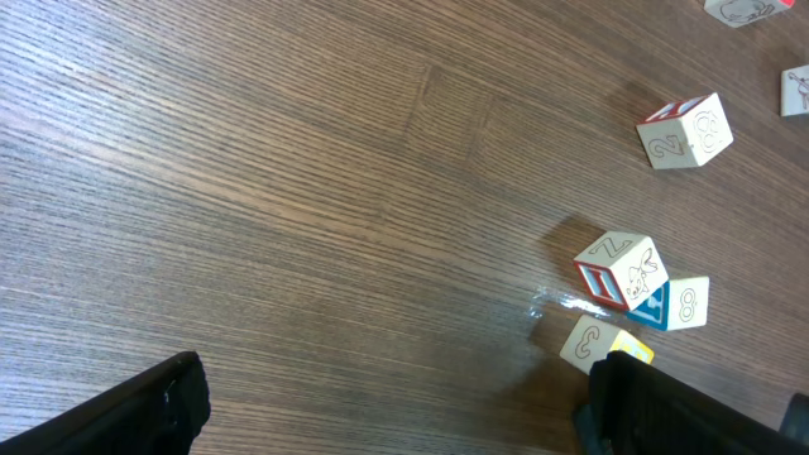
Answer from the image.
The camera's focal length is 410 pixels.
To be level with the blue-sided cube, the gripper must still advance 116 mm.
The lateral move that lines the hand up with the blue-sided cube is 139 mm to the right.
